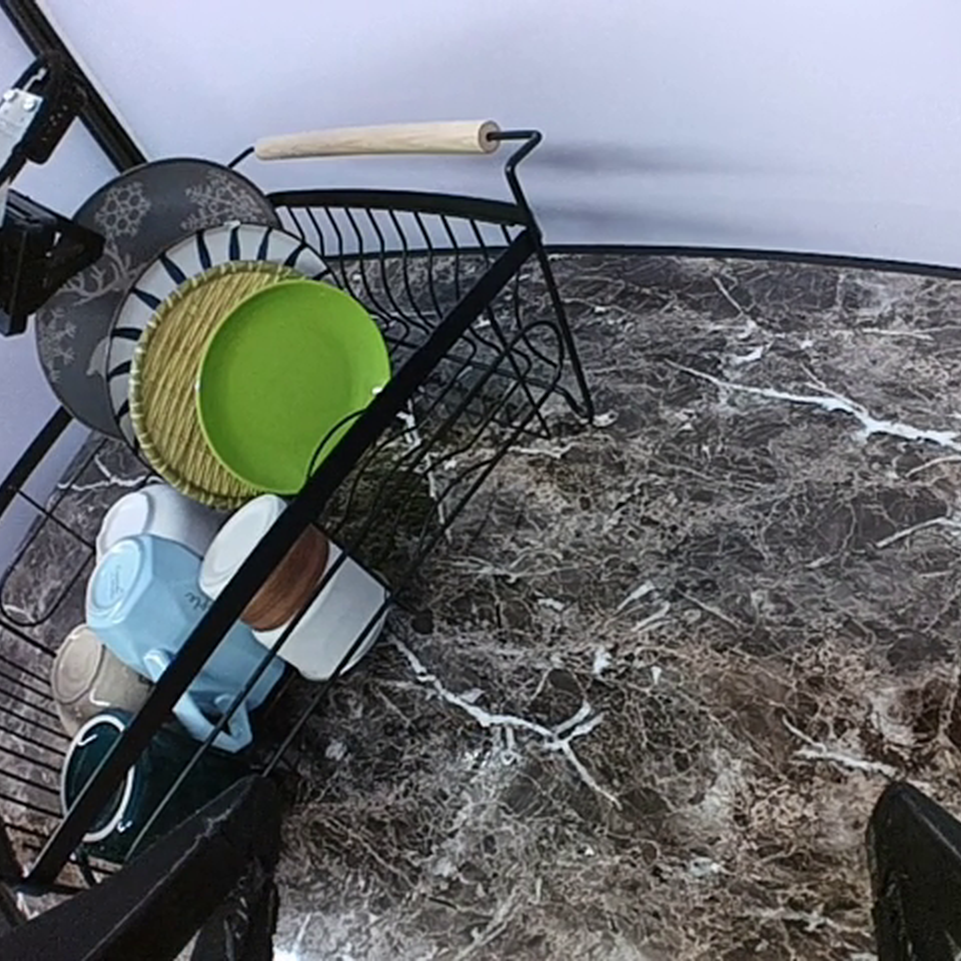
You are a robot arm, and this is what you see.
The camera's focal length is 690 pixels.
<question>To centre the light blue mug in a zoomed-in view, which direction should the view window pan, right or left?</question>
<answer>left</answer>
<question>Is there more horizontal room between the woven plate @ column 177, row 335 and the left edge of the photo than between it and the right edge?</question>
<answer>no</answer>
